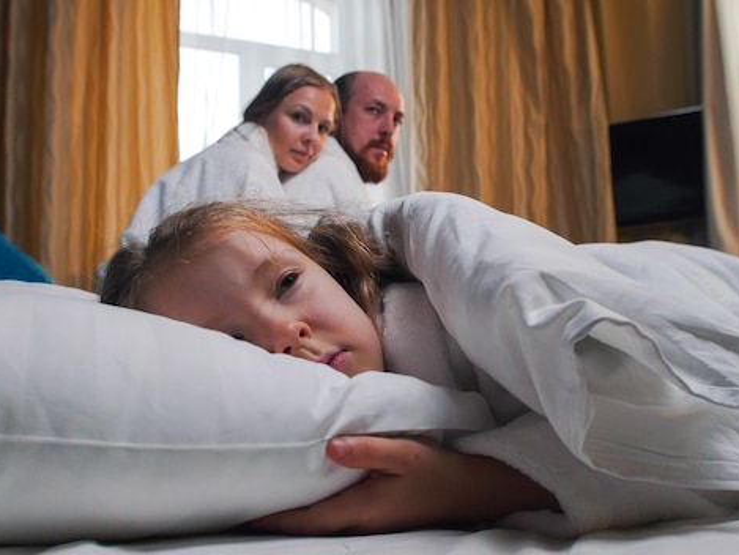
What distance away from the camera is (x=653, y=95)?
3198 millimetres

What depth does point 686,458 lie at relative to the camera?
51 cm

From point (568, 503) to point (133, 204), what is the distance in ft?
7.75

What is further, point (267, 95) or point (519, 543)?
point (267, 95)

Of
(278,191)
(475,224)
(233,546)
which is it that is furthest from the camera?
(278,191)

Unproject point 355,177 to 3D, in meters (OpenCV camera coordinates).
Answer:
(-0.04, -0.28, 2.29)

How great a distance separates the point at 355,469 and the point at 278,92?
1.77 metres

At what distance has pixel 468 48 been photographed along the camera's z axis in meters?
3.13

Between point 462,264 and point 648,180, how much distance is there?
8.86ft

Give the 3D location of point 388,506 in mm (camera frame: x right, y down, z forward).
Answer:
(13, 155, 547)

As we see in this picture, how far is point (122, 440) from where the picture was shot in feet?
1.59

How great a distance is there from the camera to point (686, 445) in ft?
1.68

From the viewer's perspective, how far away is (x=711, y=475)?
1.68ft

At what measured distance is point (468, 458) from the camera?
579 millimetres

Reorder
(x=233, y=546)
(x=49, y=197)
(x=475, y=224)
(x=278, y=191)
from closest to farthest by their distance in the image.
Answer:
(x=233, y=546) < (x=475, y=224) < (x=278, y=191) < (x=49, y=197)

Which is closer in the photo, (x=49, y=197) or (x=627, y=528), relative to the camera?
(x=627, y=528)

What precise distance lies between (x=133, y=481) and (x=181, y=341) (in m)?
0.10

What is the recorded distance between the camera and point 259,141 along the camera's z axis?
2110mm

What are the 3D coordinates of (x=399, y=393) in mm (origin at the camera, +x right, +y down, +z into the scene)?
(21, 84, 587)

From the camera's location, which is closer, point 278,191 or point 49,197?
point 278,191

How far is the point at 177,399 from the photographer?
51 cm

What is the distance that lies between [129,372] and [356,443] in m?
0.16

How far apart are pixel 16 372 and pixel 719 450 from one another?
1.44 ft
